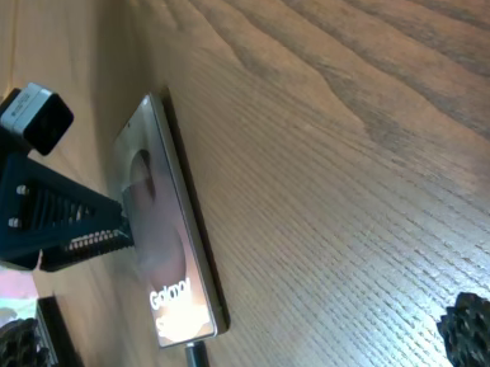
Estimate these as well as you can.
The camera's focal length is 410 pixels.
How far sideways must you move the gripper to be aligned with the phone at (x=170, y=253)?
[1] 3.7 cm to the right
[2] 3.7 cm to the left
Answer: [2]
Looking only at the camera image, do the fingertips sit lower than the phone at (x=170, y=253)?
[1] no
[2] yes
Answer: [2]
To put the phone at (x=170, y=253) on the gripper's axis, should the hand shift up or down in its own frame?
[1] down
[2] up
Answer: [1]
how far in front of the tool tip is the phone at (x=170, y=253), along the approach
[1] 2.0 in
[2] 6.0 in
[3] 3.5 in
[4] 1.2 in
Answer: [2]
